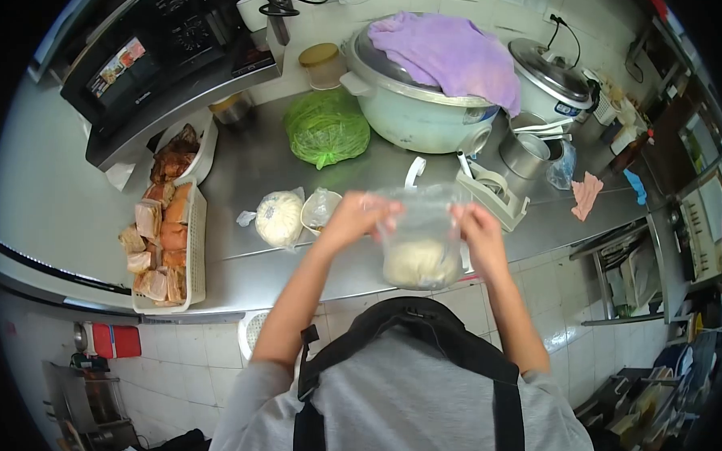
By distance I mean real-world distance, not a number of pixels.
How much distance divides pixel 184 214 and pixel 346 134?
0.488 m

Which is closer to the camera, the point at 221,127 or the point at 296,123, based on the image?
the point at 296,123

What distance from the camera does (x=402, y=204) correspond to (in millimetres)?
351

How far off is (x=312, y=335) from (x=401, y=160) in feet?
1.815

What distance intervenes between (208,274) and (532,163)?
99.8cm

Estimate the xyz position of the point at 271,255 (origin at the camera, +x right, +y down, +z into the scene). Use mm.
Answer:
(-227, 75, 598)

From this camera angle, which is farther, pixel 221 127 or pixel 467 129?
pixel 221 127

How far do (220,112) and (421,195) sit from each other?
73.0 centimetres

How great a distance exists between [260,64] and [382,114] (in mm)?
324

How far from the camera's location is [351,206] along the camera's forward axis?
0.354 metres

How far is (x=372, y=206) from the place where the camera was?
0.355 meters

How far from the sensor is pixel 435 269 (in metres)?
0.388

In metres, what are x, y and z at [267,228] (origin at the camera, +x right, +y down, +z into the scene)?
(-0.231, 0.007, 0.580)

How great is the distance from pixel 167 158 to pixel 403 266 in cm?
77.4

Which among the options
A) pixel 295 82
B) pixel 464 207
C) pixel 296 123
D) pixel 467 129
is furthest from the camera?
pixel 295 82

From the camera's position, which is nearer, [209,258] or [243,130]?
[209,258]

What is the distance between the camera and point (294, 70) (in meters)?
0.726

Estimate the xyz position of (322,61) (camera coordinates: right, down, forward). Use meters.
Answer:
(-0.113, -0.483, 0.604)

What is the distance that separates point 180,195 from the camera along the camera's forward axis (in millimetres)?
570

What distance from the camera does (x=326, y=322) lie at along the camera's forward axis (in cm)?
129.7

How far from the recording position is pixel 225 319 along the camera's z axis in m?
1.151

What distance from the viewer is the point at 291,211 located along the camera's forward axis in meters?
0.585

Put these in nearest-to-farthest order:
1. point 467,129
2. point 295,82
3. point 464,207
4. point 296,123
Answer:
point 464,207
point 467,129
point 296,123
point 295,82
